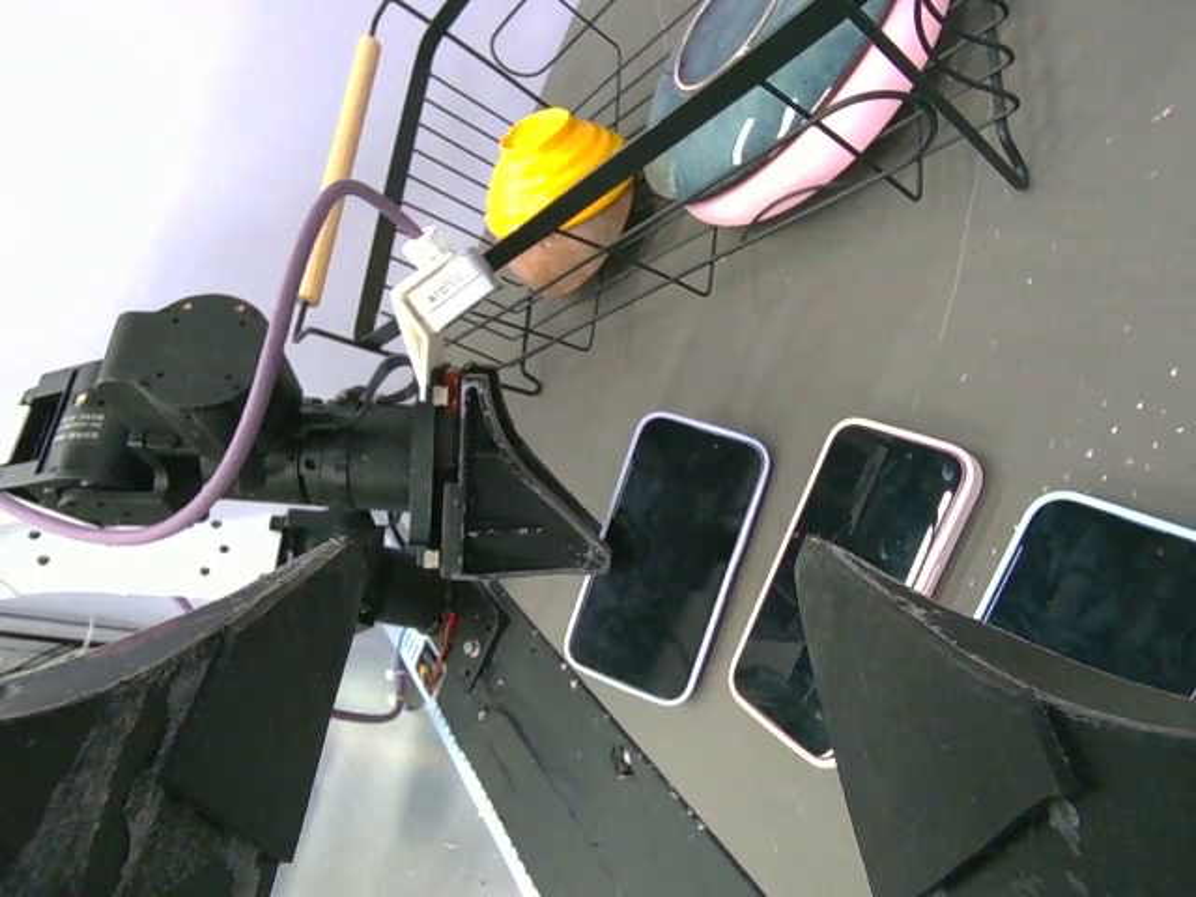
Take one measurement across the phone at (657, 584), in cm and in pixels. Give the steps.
Real size: about 16.0 cm
Edges: (623, 689), (711, 425)
Size in pixels = sqrt((711 - 623)^2 + (689 - 425)^2) = 278 px
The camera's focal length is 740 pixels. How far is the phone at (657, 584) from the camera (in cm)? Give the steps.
Distance = focal length * real size / size in pixels = 740 * 16.0 / 278 = 42.6 cm
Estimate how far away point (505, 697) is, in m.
0.529
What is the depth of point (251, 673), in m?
0.100
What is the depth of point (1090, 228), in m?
0.300
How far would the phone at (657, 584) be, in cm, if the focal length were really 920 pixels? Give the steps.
Distance = focal length * real size / size in pixels = 920 * 16.0 / 278 = 52.9 cm
